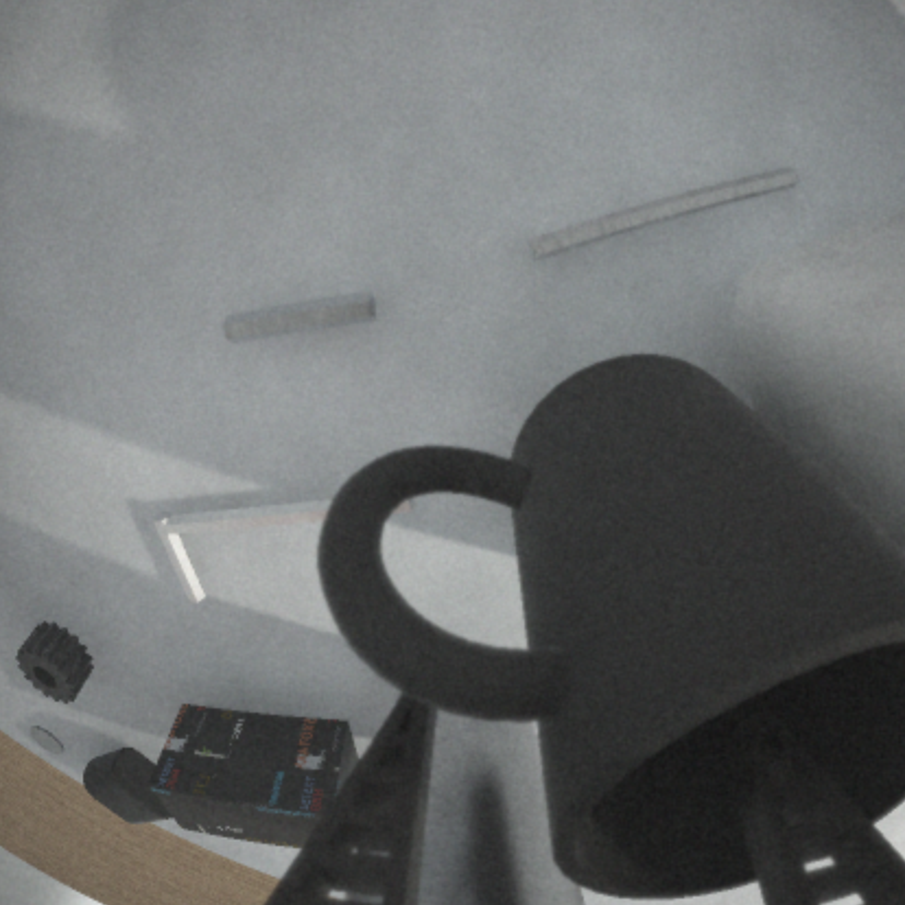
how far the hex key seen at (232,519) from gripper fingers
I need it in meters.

0.107 m.

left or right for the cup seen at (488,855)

Left.

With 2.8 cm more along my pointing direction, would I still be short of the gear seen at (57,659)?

Yep.

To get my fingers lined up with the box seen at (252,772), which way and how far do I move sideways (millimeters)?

98 mm to the left.

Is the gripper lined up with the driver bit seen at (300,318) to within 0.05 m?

Nope.

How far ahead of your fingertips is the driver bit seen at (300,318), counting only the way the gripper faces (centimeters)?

6.4 cm.

